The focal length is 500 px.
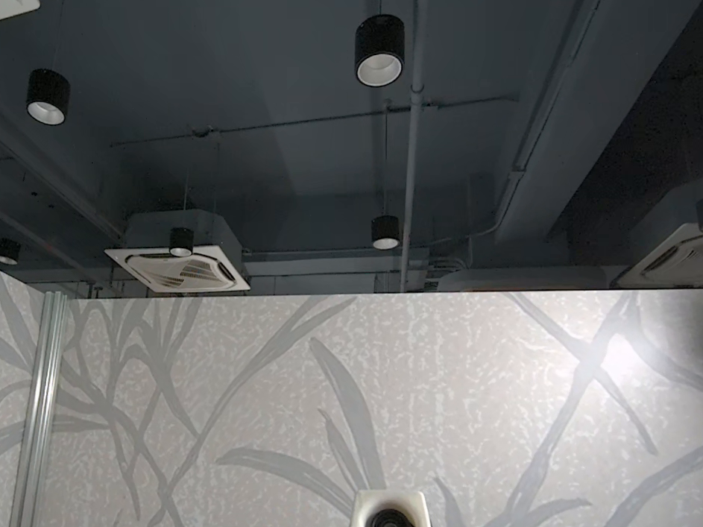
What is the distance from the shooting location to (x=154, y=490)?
2.382ft

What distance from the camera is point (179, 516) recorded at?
0.711 metres

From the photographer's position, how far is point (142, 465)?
74.0cm

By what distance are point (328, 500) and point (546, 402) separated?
12.82 inches

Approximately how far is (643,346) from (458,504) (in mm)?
314

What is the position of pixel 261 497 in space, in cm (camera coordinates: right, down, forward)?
(-13.7, 33.3, 71.9)

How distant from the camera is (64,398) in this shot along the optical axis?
78.2 cm

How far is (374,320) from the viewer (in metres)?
0.799

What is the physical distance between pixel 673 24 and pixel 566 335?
7.230 ft

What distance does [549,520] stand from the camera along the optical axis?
69.8 cm

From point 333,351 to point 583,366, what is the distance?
33.7cm

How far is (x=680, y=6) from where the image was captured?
96.00 inches

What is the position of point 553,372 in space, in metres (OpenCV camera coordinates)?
(0.267, 0.147, 0.763)

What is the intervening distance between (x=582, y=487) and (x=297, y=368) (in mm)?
406

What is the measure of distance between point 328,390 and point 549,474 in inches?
12.17

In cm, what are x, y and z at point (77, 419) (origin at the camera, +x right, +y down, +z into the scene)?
(-47.5, 25.1, 76.9)

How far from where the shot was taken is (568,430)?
0.736m

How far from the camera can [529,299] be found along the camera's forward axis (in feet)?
2.615
